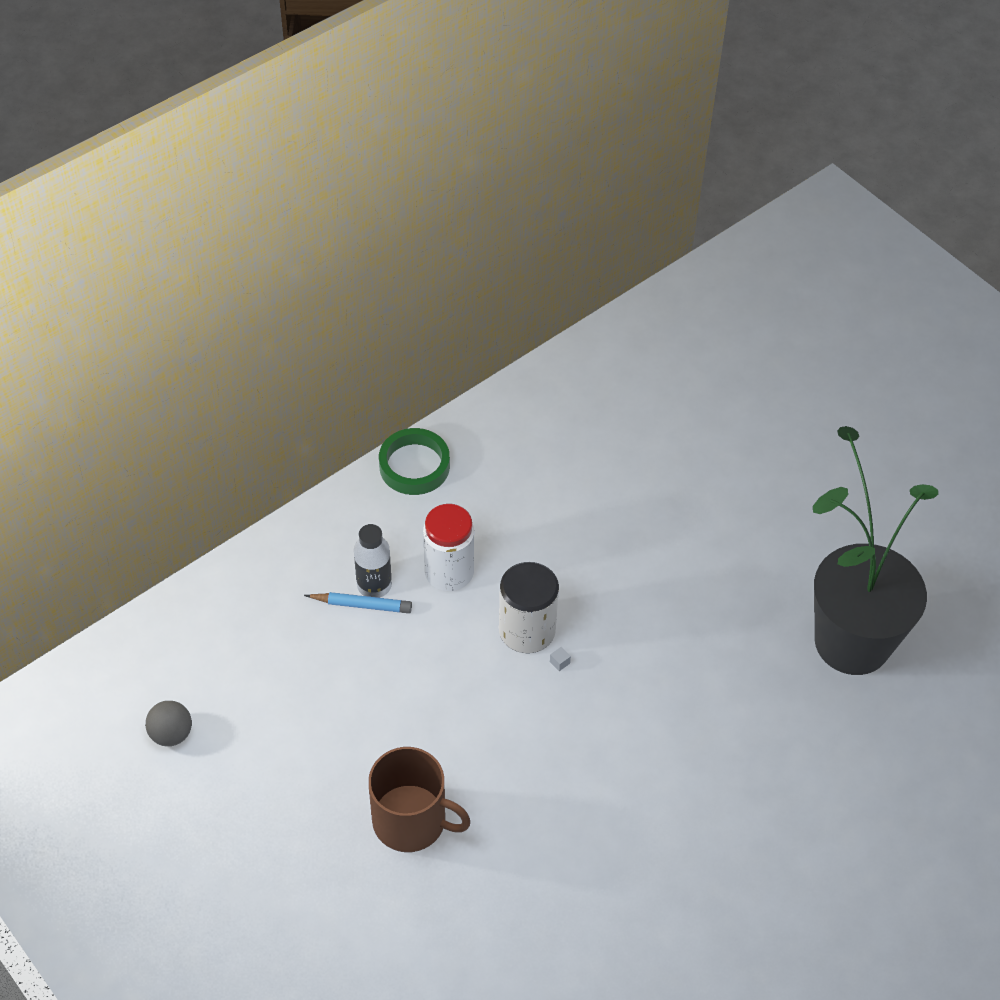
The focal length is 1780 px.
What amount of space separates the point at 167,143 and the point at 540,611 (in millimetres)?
746

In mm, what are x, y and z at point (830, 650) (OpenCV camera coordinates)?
(418, 190, 2257)

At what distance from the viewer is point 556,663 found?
7.472 ft

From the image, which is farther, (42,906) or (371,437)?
(371,437)

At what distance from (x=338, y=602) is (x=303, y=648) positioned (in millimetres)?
77

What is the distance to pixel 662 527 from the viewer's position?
2.418 metres

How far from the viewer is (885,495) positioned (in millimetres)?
2455

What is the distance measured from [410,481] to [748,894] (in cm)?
71.7

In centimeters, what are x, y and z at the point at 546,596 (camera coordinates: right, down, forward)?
(5.8, 12.0, 222.1)

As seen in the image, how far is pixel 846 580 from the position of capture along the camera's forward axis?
7.291 feet

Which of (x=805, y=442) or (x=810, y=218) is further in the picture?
(x=810, y=218)

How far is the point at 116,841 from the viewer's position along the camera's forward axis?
2140 millimetres

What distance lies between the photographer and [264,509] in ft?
9.617

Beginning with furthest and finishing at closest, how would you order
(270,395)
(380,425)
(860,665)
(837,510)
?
1. (380,425)
2. (270,395)
3. (837,510)
4. (860,665)

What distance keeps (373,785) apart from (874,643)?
635mm

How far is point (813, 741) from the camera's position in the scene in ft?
7.325

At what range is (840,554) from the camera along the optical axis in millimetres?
2245
